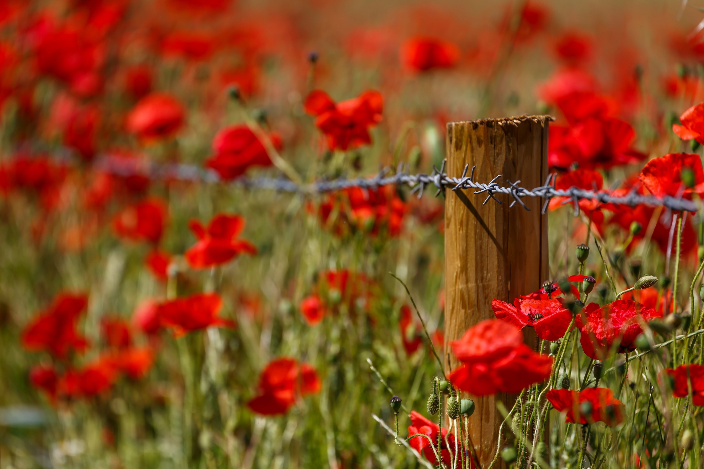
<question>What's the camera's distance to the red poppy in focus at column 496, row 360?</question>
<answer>That's 77 centimetres.</answer>
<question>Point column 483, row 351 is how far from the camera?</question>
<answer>76 centimetres.</answer>
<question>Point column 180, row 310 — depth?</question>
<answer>I'd estimate 113 centimetres.</answer>
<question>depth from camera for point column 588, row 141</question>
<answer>The camera is 101 centimetres from point column 588, row 141.</answer>
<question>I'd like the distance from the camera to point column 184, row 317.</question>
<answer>About 113 centimetres from the camera.</answer>
